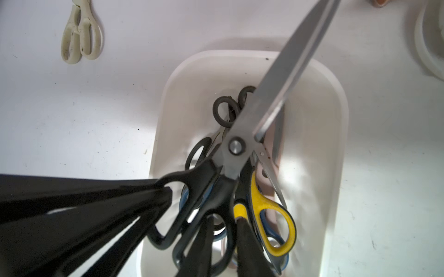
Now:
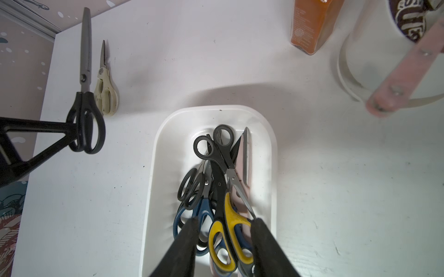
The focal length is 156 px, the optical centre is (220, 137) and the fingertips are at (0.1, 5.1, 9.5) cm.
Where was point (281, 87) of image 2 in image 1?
[333, 46]
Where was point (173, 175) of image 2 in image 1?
[181, 143]
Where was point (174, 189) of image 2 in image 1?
[181, 160]
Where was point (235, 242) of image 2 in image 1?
[261, 228]
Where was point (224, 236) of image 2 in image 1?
[248, 222]
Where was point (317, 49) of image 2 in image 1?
[389, 1]
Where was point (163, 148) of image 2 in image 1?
[173, 104]
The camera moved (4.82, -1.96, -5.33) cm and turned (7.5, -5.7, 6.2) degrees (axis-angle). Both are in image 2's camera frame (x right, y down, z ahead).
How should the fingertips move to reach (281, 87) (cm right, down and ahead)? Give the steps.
Match in image 1: (333, 46)
Lens distortion: small
Without the rotation = (333, 46) rotated by (-7.5, 5.7, -6.2) degrees = (339, 54)
Shift in x = 339 − 281 = 58 px
Pixels from centre = 339 − 220 = 119 px
Depth = (focal length × move right − pixels from centre × move ahead) / shift = (156 × 4.82 − 119 × (-5.33)) / 58 = (751.92 − (-634.27)) / 58 = 1386.19 / 58 = 23.9 cm
Right of the camera ≈ 9.4 cm
Down from the camera ≈ -7.2 cm
Offset = (right, down, depth) − fingertips = (9.4, -7.2, 23.9) − (0.1, 5.1, 9.5) = (9.3, -12.3, 14.4) cm
Is that point where the fingertips would close? no
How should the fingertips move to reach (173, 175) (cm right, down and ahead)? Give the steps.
Match in image 1: (181, 143)
Lens distortion: small
Without the rotation = (181, 143) rotated by (-7.5, 5.7, -6.2) degrees = (199, 167)
Shift in x = 199 − 173 = 26 px
Pixels from centre = 199 − 220 = -21 px
Depth = (focal length × move right − pixels from centre × move ahead) / shift = (156 × 4.82 − (-21) × (-5.33)) / 26 = (751.92 − 111.93) / 26 = 639.99 / 26 = 24.6 cm
Right of the camera ≈ -7.5 cm
Down from the camera ≈ 5.6 cm
Offset = (right, down, depth) − fingertips = (-7.5, 5.6, 24.6) − (0.1, 5.1, 9.5) = (-7.6, 0.5, 15.1) cm
Is that point where the fingertips would close? no
